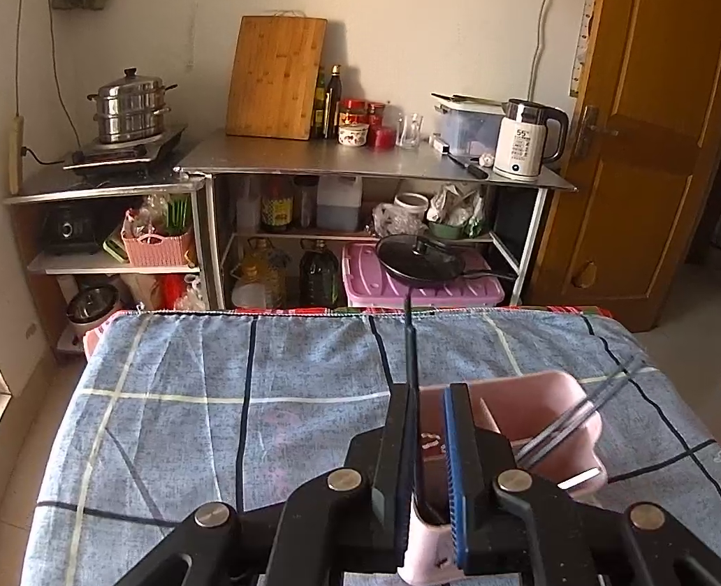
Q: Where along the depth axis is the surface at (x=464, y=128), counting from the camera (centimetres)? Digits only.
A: 133.4
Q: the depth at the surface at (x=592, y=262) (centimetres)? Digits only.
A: 152.1
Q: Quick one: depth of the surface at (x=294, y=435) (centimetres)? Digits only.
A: 41.5
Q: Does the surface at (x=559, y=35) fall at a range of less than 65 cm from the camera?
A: no
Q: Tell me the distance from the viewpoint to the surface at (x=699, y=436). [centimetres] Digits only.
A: 38.9
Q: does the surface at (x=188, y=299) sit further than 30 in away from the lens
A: yes
